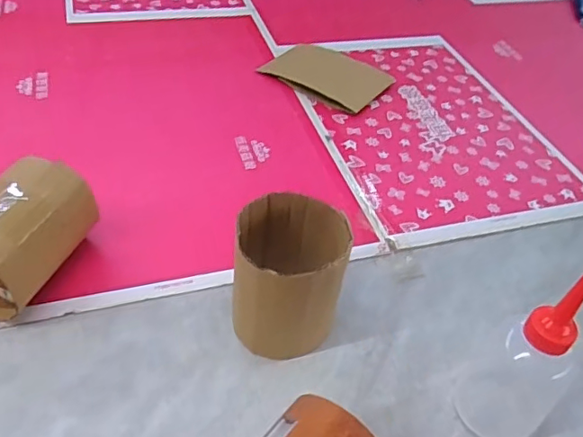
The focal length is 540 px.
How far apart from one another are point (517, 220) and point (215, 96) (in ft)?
1.300

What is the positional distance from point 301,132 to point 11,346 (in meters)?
0.390

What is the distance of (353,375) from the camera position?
1.423 feet

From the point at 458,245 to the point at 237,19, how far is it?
0.545m

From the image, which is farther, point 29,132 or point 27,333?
point 29,132

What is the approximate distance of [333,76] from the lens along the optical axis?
29.03 inches

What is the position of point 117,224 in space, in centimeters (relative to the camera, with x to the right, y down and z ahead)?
(-16.7, 0.6, 51.6)

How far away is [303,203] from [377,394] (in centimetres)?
16.1

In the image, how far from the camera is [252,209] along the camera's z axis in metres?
0.414

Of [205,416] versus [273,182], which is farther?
[273,182]

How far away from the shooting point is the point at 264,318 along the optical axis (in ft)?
1.294

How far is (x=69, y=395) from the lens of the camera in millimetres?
398

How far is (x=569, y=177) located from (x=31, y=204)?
588mm

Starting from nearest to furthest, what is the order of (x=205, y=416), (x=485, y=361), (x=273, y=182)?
1. (x=205, y=416)
2. (x=485, y=361)
3. (x=273, y=182)

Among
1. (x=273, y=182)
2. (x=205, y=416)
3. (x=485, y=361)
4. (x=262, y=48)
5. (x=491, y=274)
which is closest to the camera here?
(x=205, y=416)

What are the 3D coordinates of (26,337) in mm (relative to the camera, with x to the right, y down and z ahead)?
(-210, 95, 426)

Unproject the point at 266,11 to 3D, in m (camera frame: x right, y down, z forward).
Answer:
(-0.041, -0.347, 0.899)

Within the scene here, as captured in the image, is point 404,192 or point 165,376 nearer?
point 165,376

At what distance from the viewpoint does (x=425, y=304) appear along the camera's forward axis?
49.1 centimetres

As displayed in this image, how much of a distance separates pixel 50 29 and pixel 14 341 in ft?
1.782

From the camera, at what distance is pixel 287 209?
428 mm

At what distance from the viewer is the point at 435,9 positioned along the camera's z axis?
3.292 feet

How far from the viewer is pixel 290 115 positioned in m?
0.680
